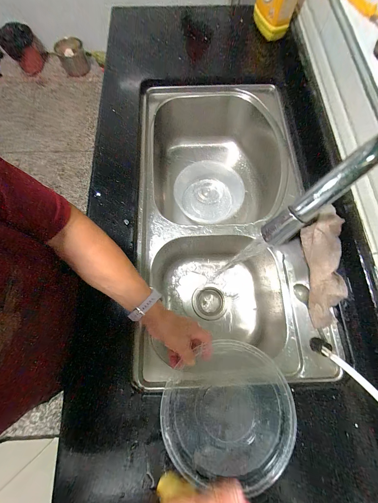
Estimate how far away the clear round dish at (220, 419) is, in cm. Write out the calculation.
Edges: (248, 344), (249, 498)
True size ≈ 29.3 cm
Size in the image = √((249 − 248)² + (498 − 344)²) = 154 px
Focal length ≈ 200 px
Depth = focal length × true size / size in the image = 200 × 29.3 / 154 = 38.1 cm
